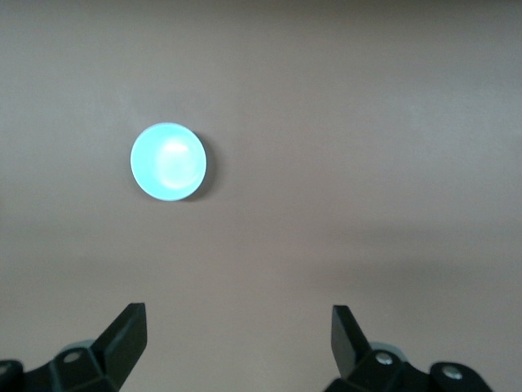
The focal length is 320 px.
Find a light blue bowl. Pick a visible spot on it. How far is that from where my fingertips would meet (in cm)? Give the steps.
Where the fingertips would meet: at (242, 312), depth: about 16.4 cm
Light blue bowl: at (167, 154), depth: about 52.4 cm
Forward = object depth - fingertip depth = 52.4 - 16.4 = 36.0 cm
Right of the fingertips: about -14.8 cm
Down from the fingertips: about -13.0 cm
Straight-line distance = sqrt(forward^2 + right^2 + down^2) = sqrt(36.0^2 + (-14.8)^2 + (-13.0)^2) = 41.0 cm
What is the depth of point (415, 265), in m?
0.54
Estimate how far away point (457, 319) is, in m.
0.55
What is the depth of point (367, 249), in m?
0.54
